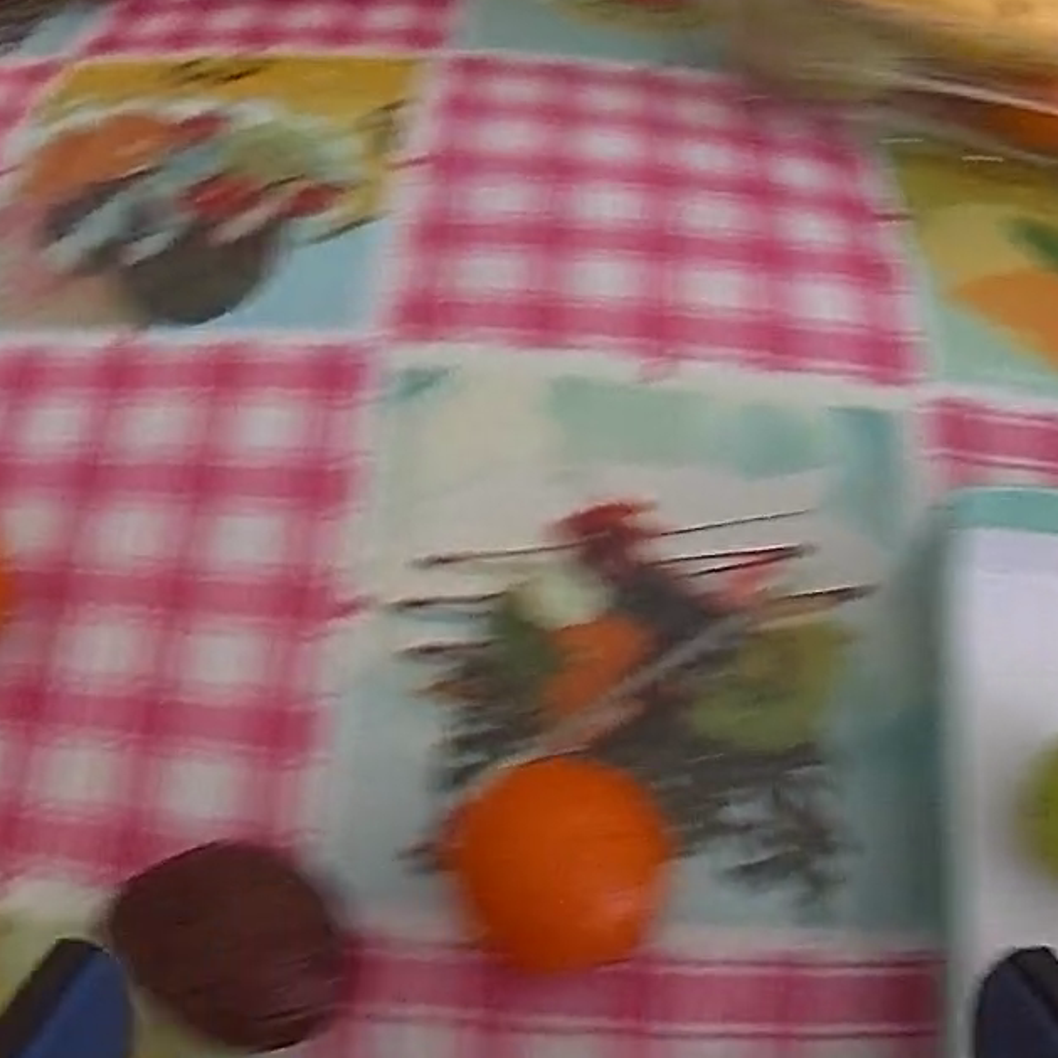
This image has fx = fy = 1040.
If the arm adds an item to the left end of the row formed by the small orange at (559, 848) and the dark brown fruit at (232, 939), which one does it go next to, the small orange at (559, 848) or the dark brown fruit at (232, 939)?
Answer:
The dark brown fruit
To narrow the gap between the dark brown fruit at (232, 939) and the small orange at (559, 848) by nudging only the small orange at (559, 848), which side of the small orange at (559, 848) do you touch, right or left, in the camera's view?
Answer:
Right
